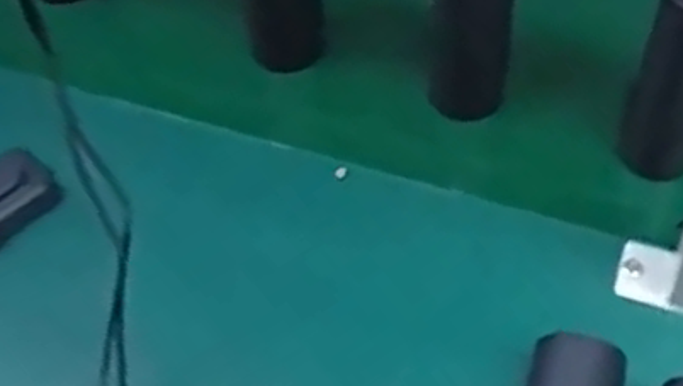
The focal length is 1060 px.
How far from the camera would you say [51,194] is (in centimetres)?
74.6

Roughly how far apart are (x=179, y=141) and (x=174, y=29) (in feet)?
0.488

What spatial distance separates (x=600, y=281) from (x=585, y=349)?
9.1cm

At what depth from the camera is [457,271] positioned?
735 millimetres

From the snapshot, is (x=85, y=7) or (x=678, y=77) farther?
(x=85, y=7)

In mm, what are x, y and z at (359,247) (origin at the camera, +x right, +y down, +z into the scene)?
(13, 37, 734)

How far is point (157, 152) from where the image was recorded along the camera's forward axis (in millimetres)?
731

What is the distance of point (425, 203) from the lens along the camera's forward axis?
733 millimetres

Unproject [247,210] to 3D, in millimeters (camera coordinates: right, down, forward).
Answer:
(-63, 11, 729)

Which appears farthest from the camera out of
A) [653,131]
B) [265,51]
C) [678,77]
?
[265,51]

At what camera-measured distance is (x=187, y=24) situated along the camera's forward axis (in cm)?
84.9

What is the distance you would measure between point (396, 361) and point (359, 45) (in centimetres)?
22.7

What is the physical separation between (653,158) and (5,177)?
441mm

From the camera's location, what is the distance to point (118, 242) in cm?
62.3

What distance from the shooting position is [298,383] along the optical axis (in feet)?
2.466

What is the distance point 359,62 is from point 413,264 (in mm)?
153

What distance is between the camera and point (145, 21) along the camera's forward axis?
0.856m

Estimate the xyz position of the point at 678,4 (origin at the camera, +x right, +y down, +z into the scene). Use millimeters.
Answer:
(192, -107, 583)

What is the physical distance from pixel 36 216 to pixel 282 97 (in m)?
0.189

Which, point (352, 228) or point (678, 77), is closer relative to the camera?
point (678, 77)

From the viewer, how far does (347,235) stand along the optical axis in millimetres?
734

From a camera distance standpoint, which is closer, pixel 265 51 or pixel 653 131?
pixel 653 131

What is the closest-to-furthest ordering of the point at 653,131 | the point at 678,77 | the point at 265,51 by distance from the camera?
the point at 678,77 < the point at 653,131 < the point at 265,51
